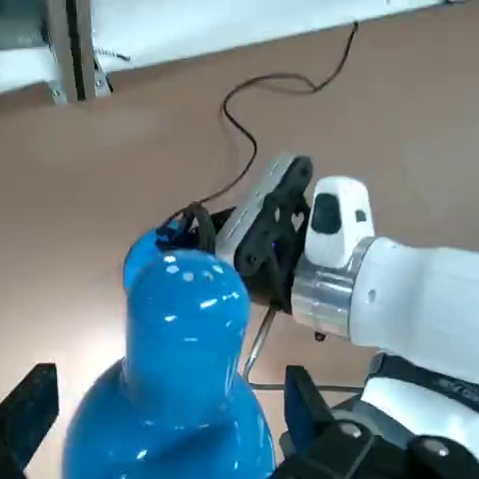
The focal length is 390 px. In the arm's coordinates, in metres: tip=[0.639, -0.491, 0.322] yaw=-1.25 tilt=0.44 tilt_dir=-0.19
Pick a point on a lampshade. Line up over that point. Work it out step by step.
Lampshade: at (177, 399)
Going straight down, the gripper lands at: (173, 370)
Error right in the image ≈ -0.003 m
Error up in the image ≈ -0.007 m
Image right, in the arm's axes = (cos(yaw), sin(yaw)) = (cos(-1.25), sin(-1.25)) = (0.315, -0.949)
Image up, in the arm's axes = (-sin(yaw), cos(yaw)) = (0.949, 0.315)
Move = error right · image right + error up · image up = -0.003 · (0.315, -0.949) + (-0.007) · (0.949, 0.315) = (-0.008, 0.001) m
Goal = tip + move = (0.639, -0.491) + (-0.008, 0.001) = (0.631, -0.490) m
Distance to move = √((-0.008)² + 0.001²) = 0.008 m
Lined up before moving (within 0.02 m)? 0.008 < 0.02, so yes
